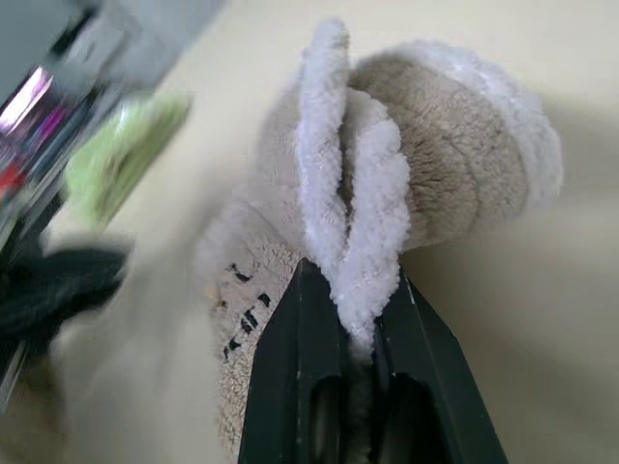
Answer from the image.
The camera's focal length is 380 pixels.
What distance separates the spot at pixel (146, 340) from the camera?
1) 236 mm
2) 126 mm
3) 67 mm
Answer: 1
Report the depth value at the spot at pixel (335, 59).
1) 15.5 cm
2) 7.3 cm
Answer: 2
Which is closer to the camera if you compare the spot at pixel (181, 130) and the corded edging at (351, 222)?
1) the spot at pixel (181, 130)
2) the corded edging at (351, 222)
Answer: 2
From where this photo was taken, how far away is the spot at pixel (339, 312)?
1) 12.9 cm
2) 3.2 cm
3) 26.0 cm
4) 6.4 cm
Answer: 4
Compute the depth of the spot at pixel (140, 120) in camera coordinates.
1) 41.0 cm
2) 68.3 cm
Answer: 1
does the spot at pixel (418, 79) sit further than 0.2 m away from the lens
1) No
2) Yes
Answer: 1
